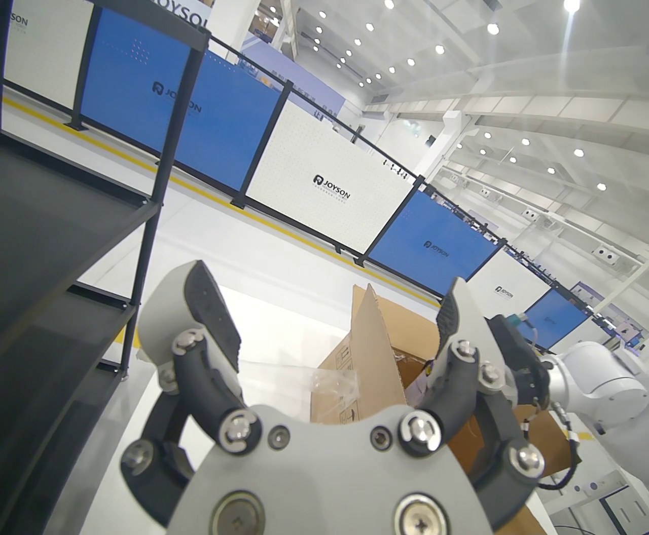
Compute the depth of the spot at x=594, y=276 in camera coordinates.
Approximately 4.77 meters.
The spot at x=170, y=262 is it farther from camera than the spot at x=557, y=179? (yes/no)
No
Give me the range from the camera to the spot at x=281, y=149.
Around 2.21 meters.
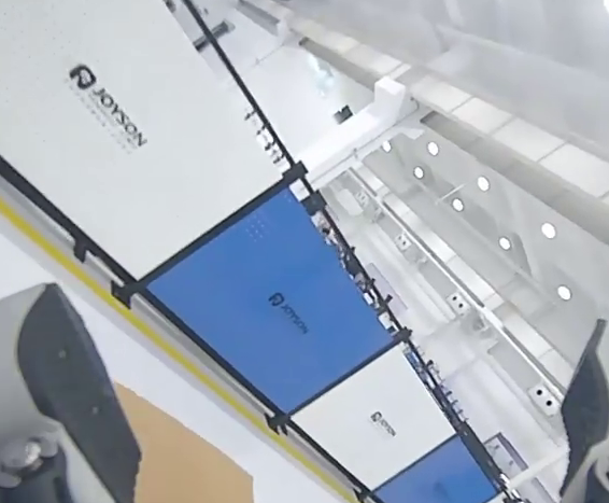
Compute the depth of the spot at x=567, y=207 in camera coordinates.
Approximately 6.72 meters.
The spot at x=104, y=99 is it farther from camera than the spot at x=406, y=23? (yes/no)
No
Give me the range from the camera to the spot at x=133, y=124.
Around 2.35 meters.
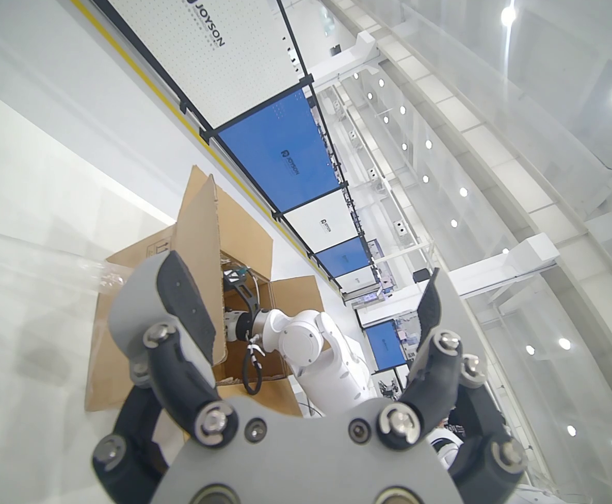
Compute the depth of the spot at x=540, y=311 in camera coordinates.
Approximately 5.25 meters.
The spot at x=421, y=24 is it farther from camera than the spot at x=194, y=51? (yes/no)
Yes
Give me the range from the camera to the spot at x=325, y=295.
Around 5.01 meters.
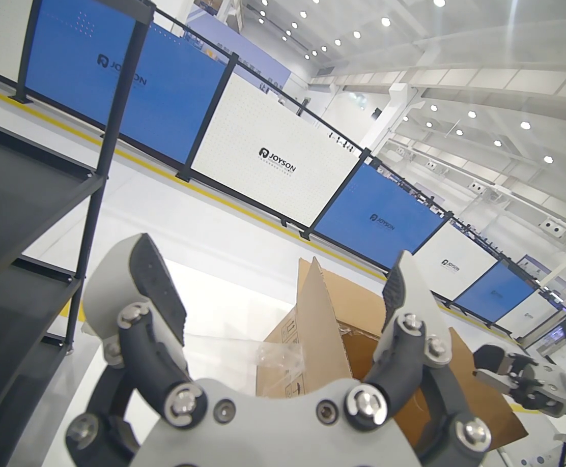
Compute the depth of the spot at x=108, y=182 in camera coordinates.
Approximately 1.79 meters.
The spot at x=291, y=248 is it farther from camera than the spot at x=465, y=21? (yes/no)
No
Give me the range from the camera to the spot at x=527, y=308.
Around 4.05 meters.
